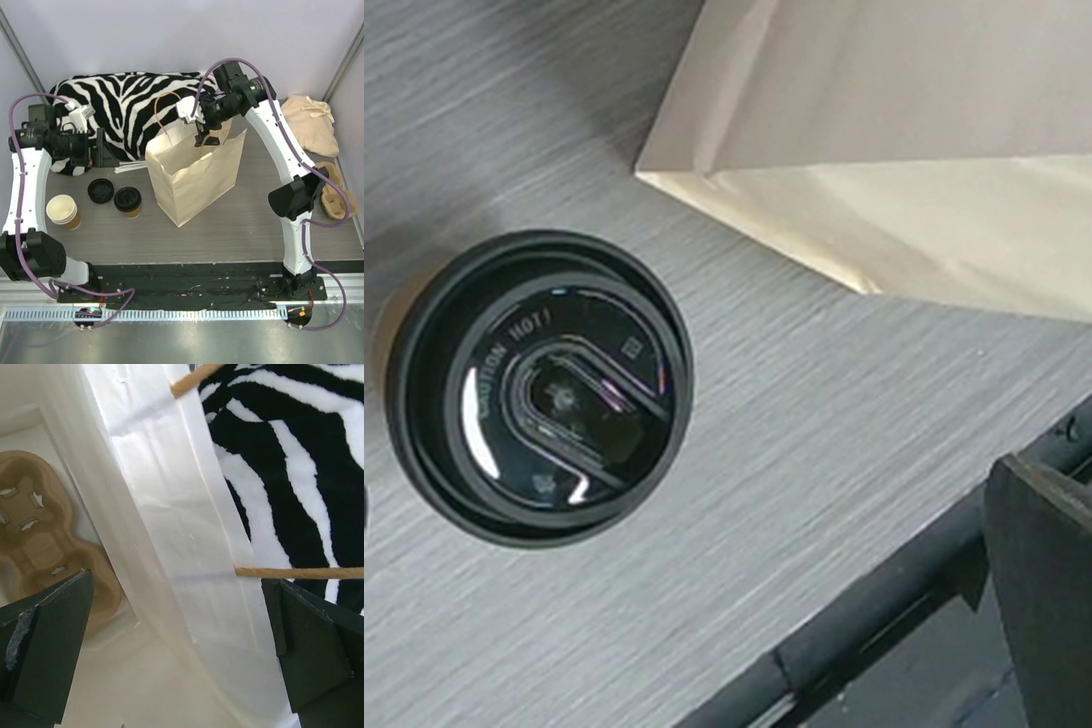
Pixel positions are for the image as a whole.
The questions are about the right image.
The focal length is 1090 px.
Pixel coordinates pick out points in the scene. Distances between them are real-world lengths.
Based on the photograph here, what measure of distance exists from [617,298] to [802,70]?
9.0 centimetres

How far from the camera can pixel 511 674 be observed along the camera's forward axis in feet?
1.340

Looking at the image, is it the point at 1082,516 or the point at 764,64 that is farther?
the point at 764,64

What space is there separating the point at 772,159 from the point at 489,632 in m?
0.206

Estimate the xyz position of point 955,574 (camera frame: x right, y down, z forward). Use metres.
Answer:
(0.109, 0.101, 0.527)

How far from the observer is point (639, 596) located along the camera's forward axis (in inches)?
17.01

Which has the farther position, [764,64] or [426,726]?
[426,726]

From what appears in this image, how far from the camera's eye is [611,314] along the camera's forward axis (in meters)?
0.295

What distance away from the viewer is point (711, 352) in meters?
0.433

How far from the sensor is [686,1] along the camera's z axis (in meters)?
0.406

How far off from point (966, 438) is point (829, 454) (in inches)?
3.07

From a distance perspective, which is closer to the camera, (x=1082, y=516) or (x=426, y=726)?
(x=1082, y=516)

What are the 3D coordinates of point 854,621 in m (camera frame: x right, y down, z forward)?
(0.058, 0.118, 0.505)

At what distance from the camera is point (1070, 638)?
12.0 centimetres

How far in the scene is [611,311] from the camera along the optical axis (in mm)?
294

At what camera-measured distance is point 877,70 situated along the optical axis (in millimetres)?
286

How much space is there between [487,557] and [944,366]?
0.730 ft
